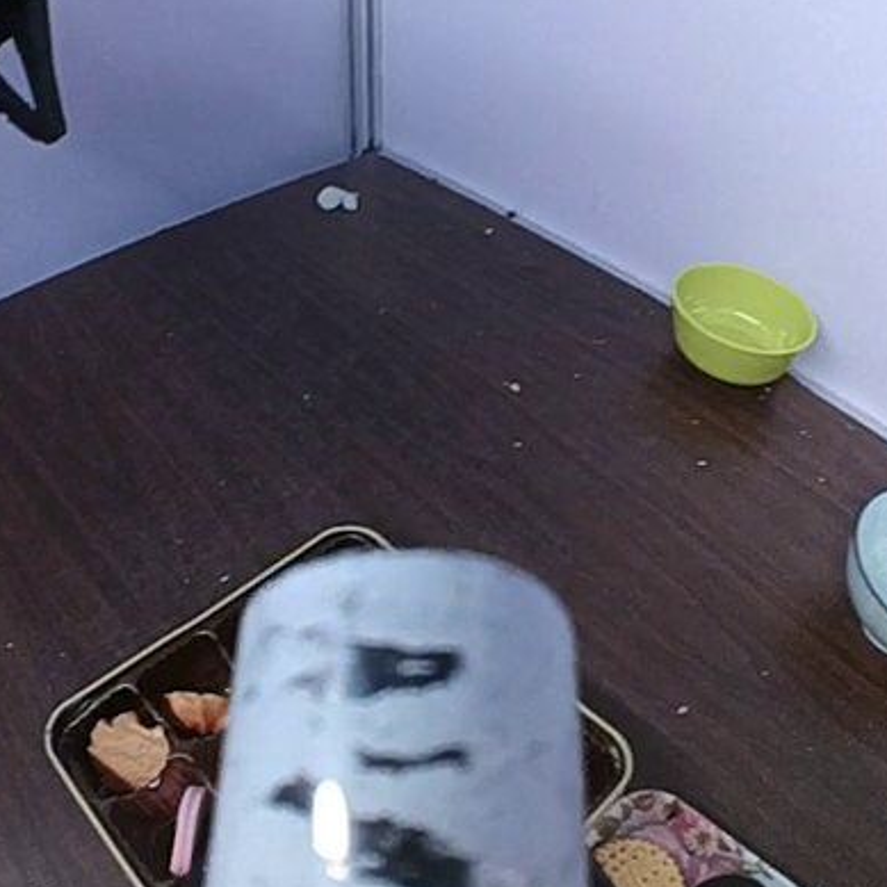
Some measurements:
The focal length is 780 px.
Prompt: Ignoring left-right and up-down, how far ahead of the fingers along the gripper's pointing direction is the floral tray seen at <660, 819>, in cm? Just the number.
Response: 12.8

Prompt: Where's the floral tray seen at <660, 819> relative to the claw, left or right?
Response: right

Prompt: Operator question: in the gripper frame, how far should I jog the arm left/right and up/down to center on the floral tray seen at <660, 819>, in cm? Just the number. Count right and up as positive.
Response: 12.0, -20.9

